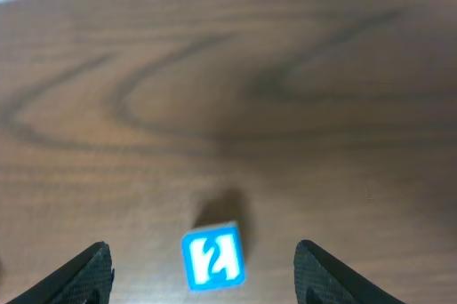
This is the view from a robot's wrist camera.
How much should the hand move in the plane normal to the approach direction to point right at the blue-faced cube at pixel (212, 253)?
right 0.7cm and down 3.6cm
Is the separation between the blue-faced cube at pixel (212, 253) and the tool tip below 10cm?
yes
